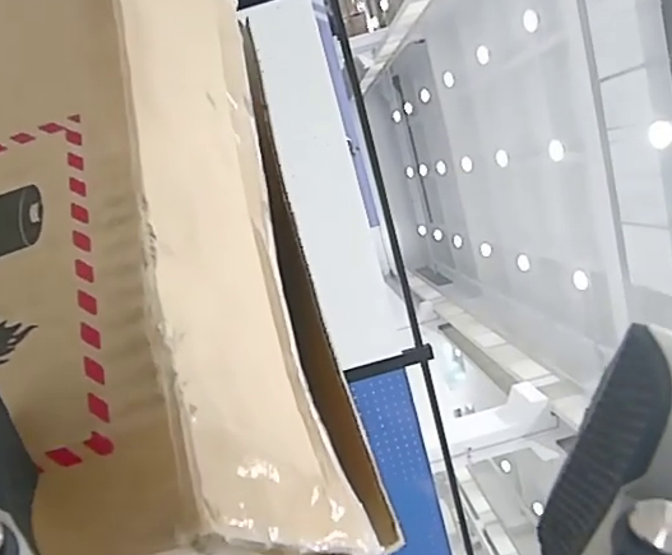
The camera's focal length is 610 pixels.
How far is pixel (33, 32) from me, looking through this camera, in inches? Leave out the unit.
8.0

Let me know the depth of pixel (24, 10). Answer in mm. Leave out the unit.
207

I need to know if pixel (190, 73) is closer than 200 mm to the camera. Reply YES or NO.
NO

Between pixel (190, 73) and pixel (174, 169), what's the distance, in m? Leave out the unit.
0.061

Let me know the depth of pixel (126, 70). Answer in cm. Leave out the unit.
19.5

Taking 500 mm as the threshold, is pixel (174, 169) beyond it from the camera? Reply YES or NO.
NO

